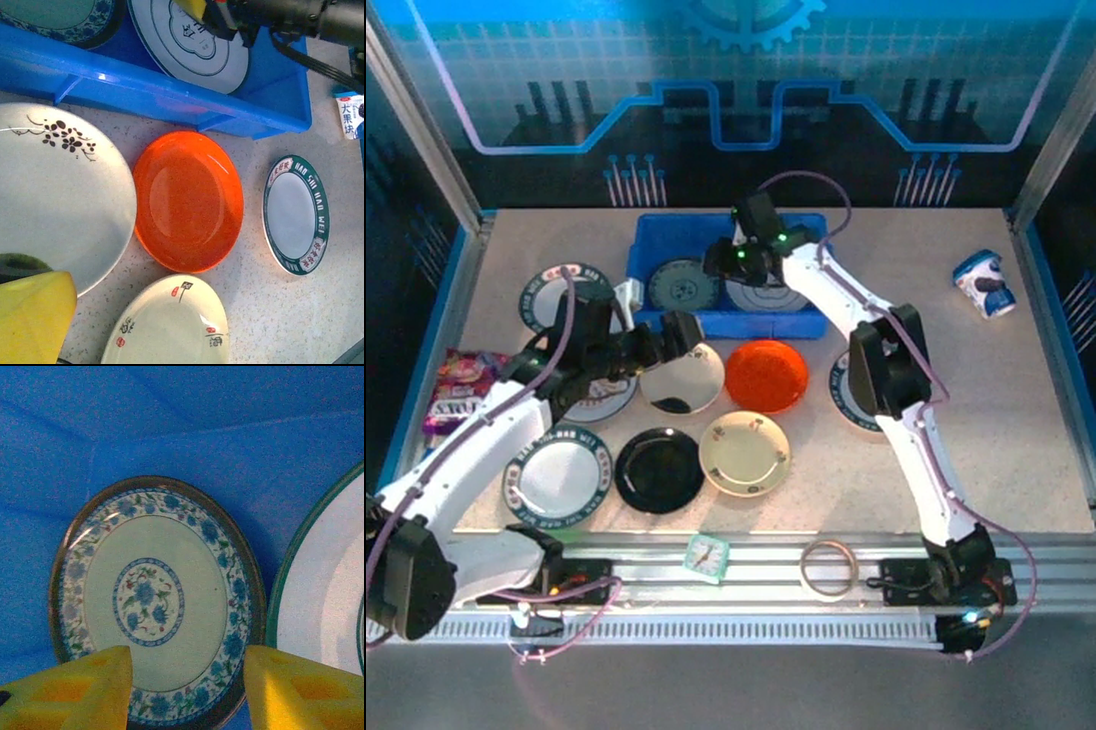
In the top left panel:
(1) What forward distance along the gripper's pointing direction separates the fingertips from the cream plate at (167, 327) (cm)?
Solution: It's 12.8 centimetres.
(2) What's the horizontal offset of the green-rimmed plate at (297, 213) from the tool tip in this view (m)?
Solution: Approximately 0.120 metres right.
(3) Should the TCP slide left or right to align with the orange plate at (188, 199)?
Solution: Should be left.
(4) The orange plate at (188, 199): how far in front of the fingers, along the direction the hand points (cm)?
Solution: Roughly 21.7 centimetres ahead of the tips.
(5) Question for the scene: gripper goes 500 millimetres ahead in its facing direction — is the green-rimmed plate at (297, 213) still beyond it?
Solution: no
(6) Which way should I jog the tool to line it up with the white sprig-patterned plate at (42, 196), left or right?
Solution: Left for the white sprig-patterned plate at (42, 196).
